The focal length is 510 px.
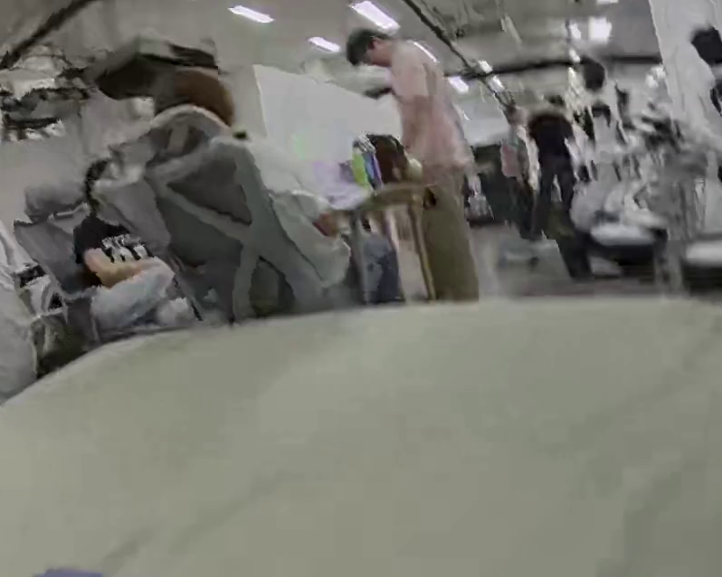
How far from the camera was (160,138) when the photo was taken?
3.594 ft

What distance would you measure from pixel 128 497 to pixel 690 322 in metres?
0.933

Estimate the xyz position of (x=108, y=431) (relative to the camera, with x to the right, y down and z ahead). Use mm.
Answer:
(-386, 200, 699)

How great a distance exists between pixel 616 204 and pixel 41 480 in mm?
3866

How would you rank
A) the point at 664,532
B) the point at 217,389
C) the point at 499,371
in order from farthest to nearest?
the point at 217,389 → the point at 499,371 → the point at 664,532

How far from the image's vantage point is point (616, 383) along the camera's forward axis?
0.587 metres

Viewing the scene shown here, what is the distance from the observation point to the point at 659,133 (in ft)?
8.146

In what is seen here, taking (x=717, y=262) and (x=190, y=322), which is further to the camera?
(x=717, y=262)

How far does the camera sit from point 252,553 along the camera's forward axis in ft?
1.154

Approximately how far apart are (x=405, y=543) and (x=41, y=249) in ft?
6.976

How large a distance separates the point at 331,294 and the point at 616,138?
2880 mm

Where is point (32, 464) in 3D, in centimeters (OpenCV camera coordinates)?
(-47.9, 22.6, 61.4)

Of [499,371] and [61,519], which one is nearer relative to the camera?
[61,519]

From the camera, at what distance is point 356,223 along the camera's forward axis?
155.4cm

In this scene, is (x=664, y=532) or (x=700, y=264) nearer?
(x=664, y=532)

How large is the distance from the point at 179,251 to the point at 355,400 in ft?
2.590

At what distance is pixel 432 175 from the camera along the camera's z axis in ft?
8.513

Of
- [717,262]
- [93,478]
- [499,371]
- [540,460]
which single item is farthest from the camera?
[717,262]

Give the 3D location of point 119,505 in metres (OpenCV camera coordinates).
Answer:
(-0.251, 0.211, 0.457)

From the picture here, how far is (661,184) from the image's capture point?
331.9 cm

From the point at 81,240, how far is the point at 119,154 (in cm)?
100.1

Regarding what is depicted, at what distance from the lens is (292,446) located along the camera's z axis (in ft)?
1.788

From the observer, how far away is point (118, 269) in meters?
1.959
